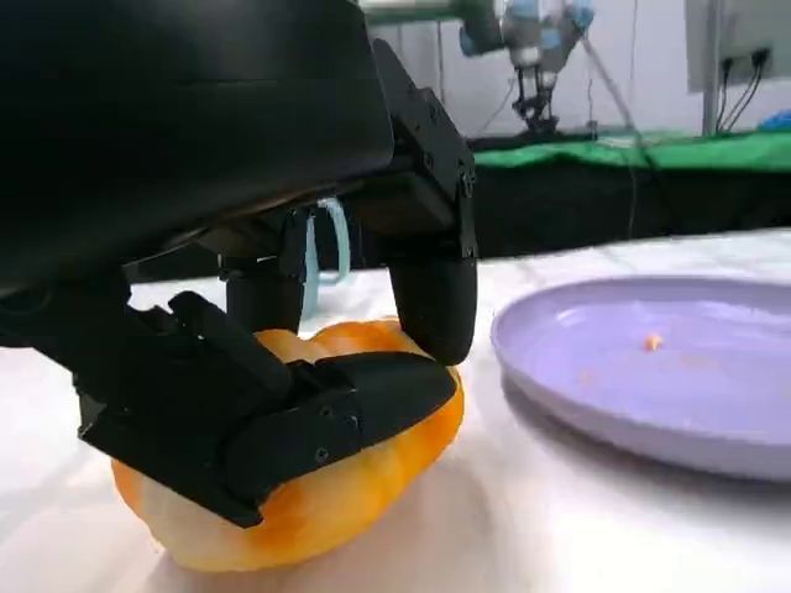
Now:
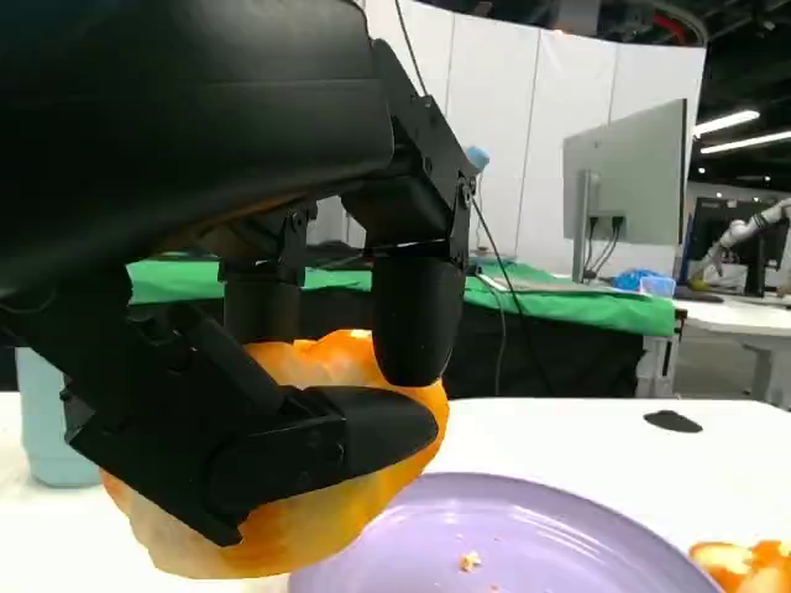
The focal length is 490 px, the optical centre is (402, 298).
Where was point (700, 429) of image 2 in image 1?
out of view
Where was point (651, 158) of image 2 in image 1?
out of view
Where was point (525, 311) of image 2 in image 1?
[657, 165]
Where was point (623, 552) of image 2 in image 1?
out of view
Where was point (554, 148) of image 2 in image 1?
out of view
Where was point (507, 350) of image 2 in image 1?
[640, 209]
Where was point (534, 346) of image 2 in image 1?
[671, 201]
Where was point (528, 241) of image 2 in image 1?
[643, 110]
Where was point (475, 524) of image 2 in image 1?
[654, 320]
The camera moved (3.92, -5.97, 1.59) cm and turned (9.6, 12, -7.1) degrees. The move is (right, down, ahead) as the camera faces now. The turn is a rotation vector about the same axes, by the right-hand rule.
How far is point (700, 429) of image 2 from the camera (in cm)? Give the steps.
Match in image 1: out of view, so can't triangulate
Depth by eye ≈ 51.7 cm
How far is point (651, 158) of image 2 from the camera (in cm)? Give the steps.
Match in image 1: out of view, so can't triangulate
Depth by eye ≈ 126.5 cm
